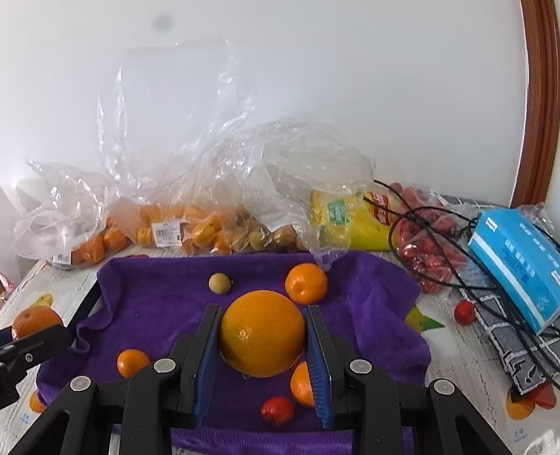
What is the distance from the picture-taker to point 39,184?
0.48 metres

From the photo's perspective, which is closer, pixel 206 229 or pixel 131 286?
pixel 131 286

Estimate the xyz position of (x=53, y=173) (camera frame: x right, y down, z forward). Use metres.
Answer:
(-0.293, -0.076, 0.278)

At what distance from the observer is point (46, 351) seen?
11.3cm

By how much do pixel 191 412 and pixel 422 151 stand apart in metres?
0.48

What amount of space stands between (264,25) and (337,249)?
33.3 cm

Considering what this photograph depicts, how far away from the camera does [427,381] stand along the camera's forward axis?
204 mm

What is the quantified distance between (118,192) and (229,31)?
0.974ft

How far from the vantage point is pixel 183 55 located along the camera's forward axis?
270mm

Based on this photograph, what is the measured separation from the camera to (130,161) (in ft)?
0.74

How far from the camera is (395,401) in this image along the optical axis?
6.0 centimetres

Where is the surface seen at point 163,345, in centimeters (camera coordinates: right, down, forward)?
(-11.9, 12.0, 25.6)

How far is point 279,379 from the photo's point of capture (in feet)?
0.73

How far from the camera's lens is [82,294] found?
12.80 inches

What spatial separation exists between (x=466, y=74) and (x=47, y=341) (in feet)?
1.96

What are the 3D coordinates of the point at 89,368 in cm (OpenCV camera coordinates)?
(-20.0, 14.8, 22.2)

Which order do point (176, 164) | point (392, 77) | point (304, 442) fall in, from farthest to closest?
point (392, 77) → point (176, 164) → point (304, 442)

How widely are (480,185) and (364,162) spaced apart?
0.40m

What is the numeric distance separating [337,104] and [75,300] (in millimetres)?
482

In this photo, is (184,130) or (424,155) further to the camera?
(424,155)

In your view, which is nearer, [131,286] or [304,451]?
[304,451]

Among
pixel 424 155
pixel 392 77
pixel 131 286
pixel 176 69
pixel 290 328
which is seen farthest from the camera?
pixel 424 155

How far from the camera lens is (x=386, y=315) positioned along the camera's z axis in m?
0.23
